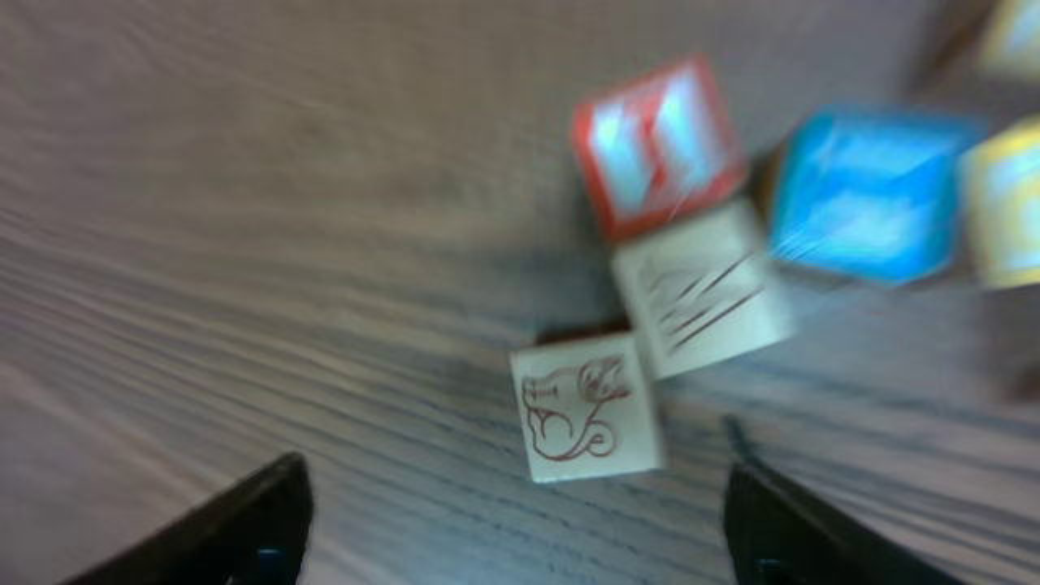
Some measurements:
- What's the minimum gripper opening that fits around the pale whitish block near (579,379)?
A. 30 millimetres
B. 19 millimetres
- A.
